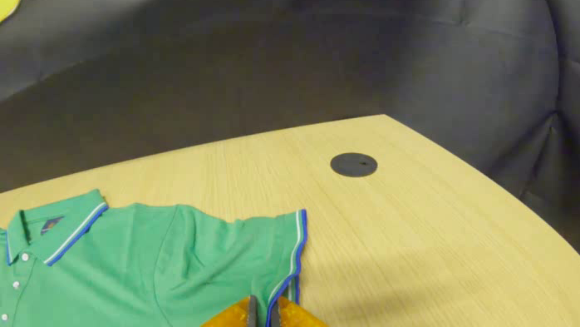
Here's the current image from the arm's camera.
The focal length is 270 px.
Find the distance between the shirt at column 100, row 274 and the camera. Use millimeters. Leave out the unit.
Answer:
160
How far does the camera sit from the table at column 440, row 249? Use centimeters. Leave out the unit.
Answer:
17.5
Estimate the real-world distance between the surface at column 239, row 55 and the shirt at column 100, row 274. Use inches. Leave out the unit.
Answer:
12.2
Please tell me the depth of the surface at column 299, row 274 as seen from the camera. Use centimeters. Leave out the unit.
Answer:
17.1
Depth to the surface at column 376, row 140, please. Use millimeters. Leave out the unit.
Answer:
350
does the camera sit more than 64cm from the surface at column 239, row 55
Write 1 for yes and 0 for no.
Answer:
0
